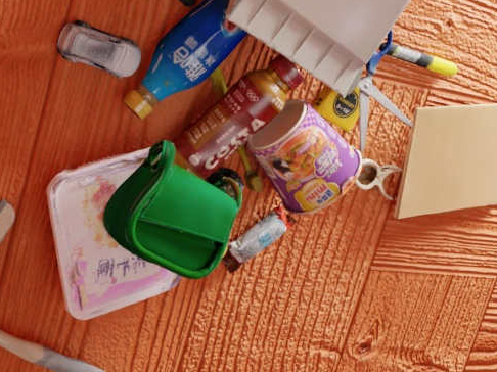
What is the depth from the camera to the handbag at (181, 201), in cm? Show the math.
Opposite edges: (121, 183), (221, 259)
Actual size across the view ≈ 13.0 cm
Size in the image = √((221 - 121)² + (259 - 183)²) = 126 px
Focal length ≈ 940 px
Depth = focal length · actual size / size in the image = 940 · 13.0 / 126 = 97.0 cm
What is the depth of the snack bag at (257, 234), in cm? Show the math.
Opposite edges: (224, 265), (289, 213)
Actual size across the view ≈ 10.0 cm
Size in the image = √((289 - 224)² + (265 - 213)²) = 83 px
Depth = focal length · actual size / size in the image = 940 · 10.0 / 83 = 113.3 cm
